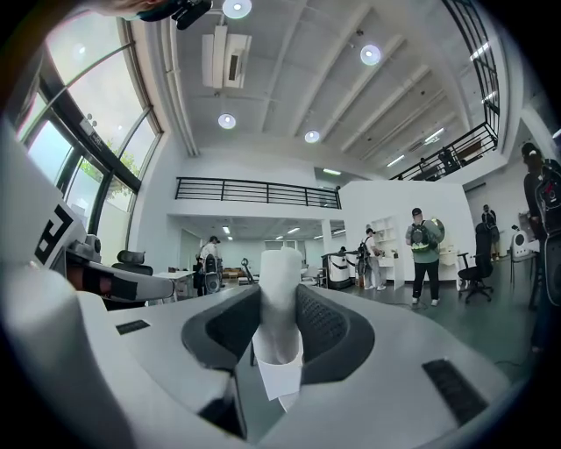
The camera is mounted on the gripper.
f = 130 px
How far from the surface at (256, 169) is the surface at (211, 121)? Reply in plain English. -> roughly 8.7 ft
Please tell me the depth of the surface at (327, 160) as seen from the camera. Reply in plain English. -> The depth is 18.3 ft.
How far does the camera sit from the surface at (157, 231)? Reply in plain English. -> About 9.2 ft.
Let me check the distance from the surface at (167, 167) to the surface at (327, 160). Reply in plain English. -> Close to 20.2 ft.
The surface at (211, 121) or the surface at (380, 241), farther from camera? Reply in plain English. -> That would be the surface at (211, 121).
